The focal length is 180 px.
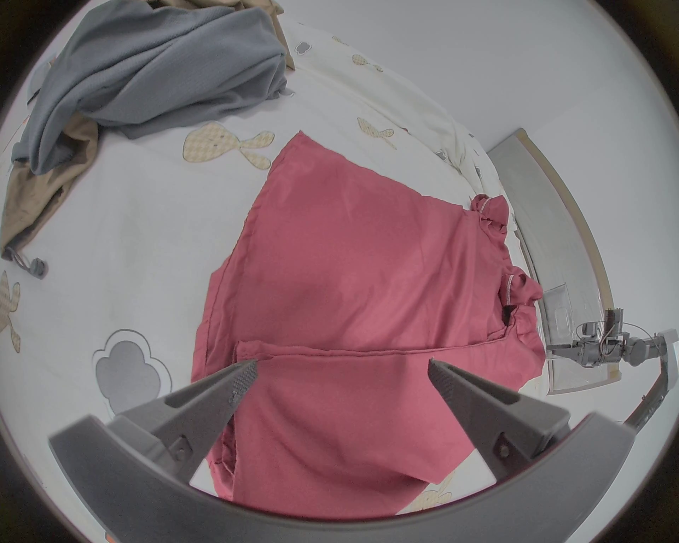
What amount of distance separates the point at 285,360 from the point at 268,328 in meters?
0.019

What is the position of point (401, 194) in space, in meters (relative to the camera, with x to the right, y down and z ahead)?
(0.075, -0.093, 0.203)

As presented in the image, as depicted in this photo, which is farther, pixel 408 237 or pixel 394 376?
pixel 408 237

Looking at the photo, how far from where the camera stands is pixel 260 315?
3.61 inches

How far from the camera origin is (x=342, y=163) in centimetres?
17.2

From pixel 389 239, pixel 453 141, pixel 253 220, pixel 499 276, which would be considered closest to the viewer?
pixel 253 220

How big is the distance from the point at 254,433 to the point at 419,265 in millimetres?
178

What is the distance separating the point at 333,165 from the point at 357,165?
0.143ft

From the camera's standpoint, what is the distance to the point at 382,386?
0.105m

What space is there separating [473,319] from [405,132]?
0.429 meters

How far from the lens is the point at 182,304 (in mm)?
80

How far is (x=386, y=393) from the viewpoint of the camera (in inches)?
4.08

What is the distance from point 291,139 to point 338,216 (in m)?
0.097

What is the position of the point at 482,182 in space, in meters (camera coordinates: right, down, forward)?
(0.446, -0.279, 0.445)

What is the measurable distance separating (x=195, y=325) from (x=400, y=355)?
13.0 cm

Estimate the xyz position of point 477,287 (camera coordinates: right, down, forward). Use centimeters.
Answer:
(19.3, 2.1, 21.8)

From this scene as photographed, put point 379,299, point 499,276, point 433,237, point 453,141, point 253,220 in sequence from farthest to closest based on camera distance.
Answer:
point 453,141 > point 499,276 > point 433,237 > point 379,299 > point 253,220

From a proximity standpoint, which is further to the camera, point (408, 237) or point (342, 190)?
point (408, 237)

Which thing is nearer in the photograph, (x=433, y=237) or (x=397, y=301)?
(x=397, y=301)

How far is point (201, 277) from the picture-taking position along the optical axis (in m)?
0.090

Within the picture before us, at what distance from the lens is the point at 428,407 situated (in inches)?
4.35

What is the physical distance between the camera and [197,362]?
0.234 ft

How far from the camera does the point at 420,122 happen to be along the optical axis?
0.359 m
